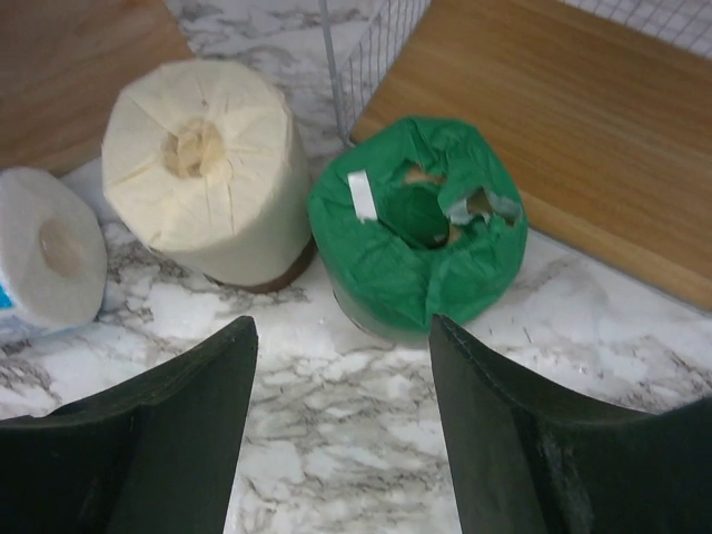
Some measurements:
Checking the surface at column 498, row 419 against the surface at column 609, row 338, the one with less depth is the surface at column 498, row 419.
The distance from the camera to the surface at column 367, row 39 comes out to 378 mm.
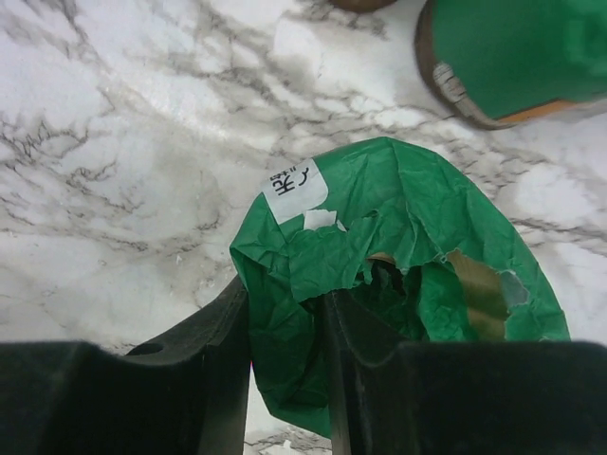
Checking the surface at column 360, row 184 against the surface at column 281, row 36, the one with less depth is the surface at column 360, row 184.
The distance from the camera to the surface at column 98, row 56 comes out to 242 mm.
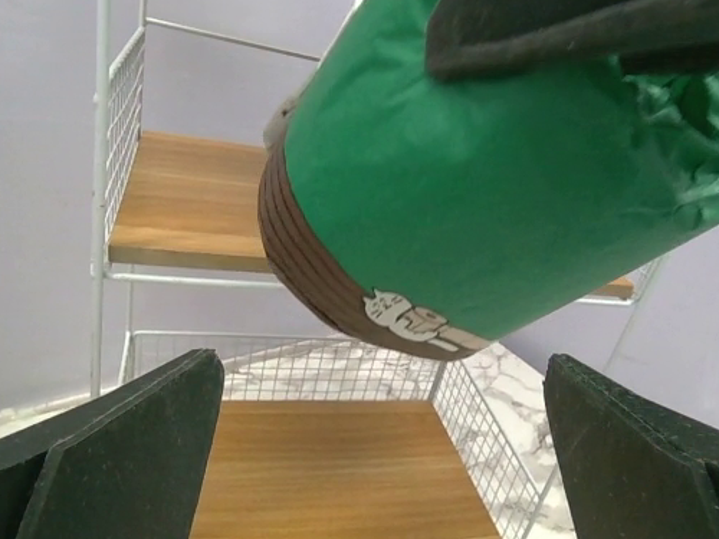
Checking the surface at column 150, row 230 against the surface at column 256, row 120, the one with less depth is the surface at column 150, row 230.
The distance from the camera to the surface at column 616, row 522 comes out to 94 mm.
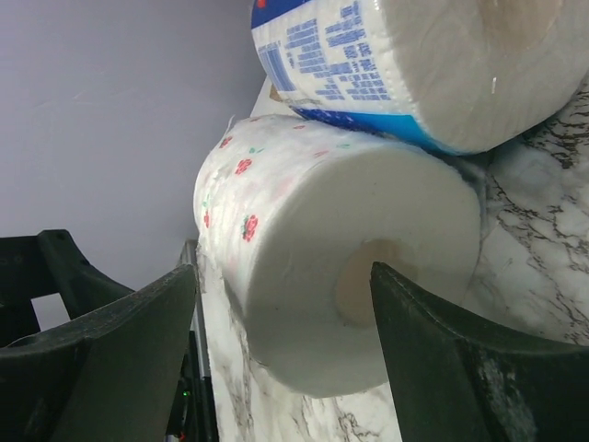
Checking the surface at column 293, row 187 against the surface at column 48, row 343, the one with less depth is the surface at column 48, row 343.
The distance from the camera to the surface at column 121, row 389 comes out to 85 mm.
